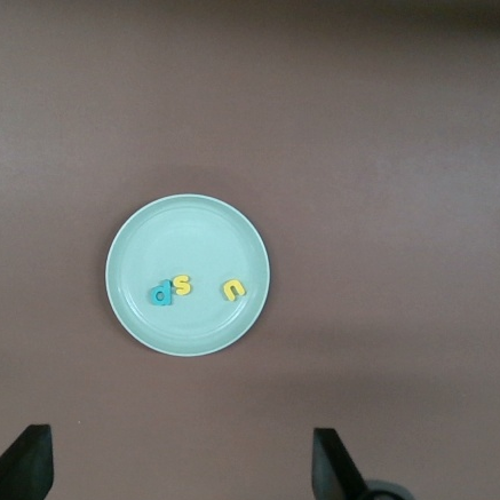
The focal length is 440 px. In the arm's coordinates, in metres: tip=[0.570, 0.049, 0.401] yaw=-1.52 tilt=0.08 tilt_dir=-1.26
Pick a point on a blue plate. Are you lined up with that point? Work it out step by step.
Blue plate: pixel (196, 237)
Going straight down, the gripper lands at: (178, 294)
Gap right in the picture ≈ 0.024 m
Gap up in the picture ≈ 0.072 m
Picture right, in the arm's axes = (cos(yaw), sin(yaw)) = (cos(-1.52), sin(-1.52)) = (0.051, -0.999)
Picture up, in the arm's axes = (-sin(yaw), cos(yaw)) = (0.999, 0.051)
Move = gap right × picture right + gap up × picture up = 0.024 × (0.051, -0.999) + 0.072 × (0.999, 0.051) = (0.073, -0.020) m
New position = tip + move = (0.570, 0.049) + (0.073, -0.020) = (0.643, 0.029) m
Distance to move = √(0.073² + (-0.020)²) = 0.076 m
Lined up (within 0.02 m)? 0.076 ≥ 0.02, so no
